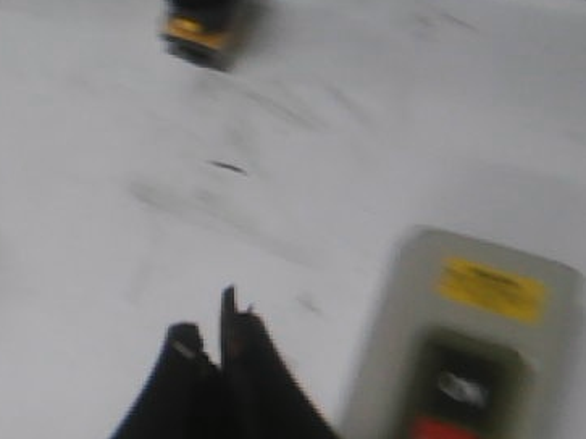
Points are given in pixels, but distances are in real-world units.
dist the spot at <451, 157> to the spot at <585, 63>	71mm
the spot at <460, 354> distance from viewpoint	250mm
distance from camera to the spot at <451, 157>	328mm
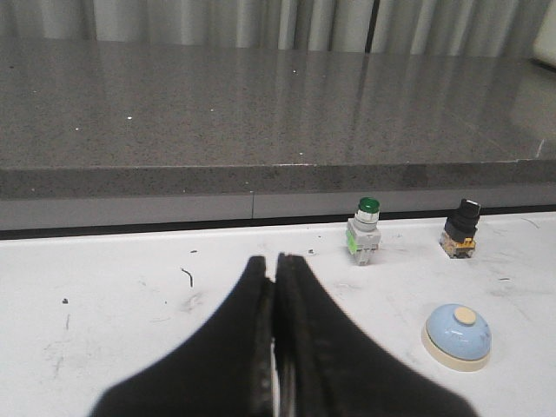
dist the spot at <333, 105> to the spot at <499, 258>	361mm
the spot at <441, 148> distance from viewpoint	617mm
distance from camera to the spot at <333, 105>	751mm
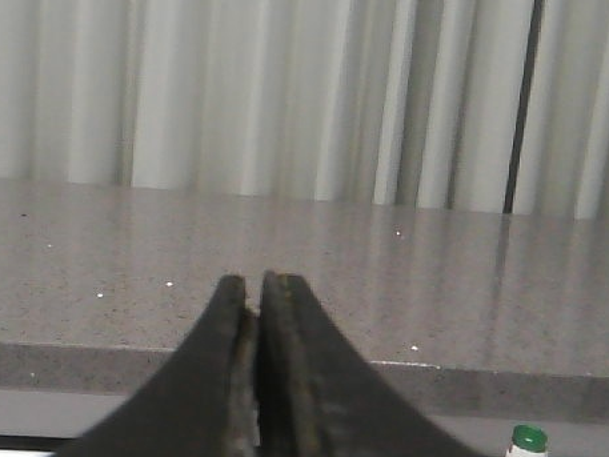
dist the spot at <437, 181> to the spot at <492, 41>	268mm
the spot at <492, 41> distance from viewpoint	1171mm
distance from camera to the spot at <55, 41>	1096mm
